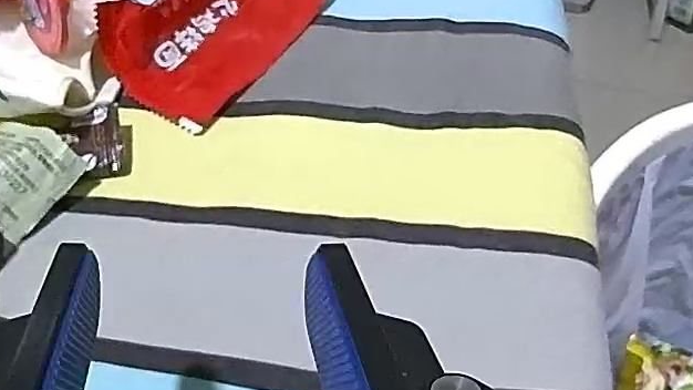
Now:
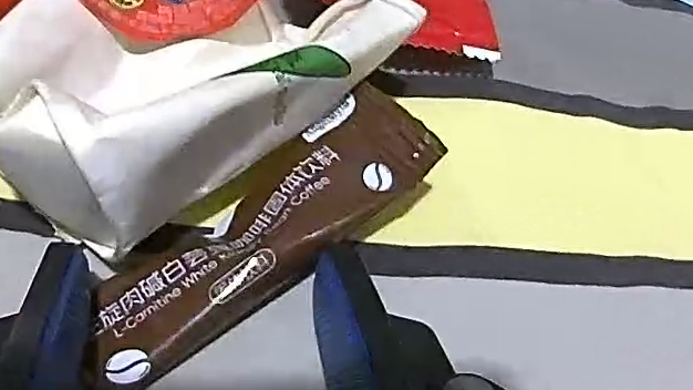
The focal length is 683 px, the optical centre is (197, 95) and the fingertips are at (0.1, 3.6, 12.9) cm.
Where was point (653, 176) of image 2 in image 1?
[421, 164]
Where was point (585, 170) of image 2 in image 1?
[352, 159]
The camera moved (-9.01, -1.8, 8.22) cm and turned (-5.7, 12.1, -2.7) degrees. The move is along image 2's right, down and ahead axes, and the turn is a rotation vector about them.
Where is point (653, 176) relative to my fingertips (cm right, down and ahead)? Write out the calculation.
Same point in image 1: (421, 164)
Lens distortion: too large to triangulate
Depth ~ 14.2 cm
Right of the camera ~ 11.4 cm
Down from the camera ~ 2.0 cm
From the fingertips = (right, down, depth) - fingertips = (11.4, 2.0, 14.2) - (0.1, 3.6, 12.9) = (11.3, -1.6, 1.3) cm
Would the fingertips close on that exact spot? no
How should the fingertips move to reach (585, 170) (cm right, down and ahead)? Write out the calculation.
Same point in image 1: (352, 159)
Lens distortion: too large to triangulate
Depth ~ 14.4 cm
Right of the camera ~ 9.3 cm
Down from the camera ~ 1.8 cm
From the fingertips = (right, down, depth) - fingertips = (9.3, 1.8, 14.4) - (0.1, 3.6, 12.9) = (9.2, -1.8, 1.5) cm
Would the fingertips close on that exact spot? no
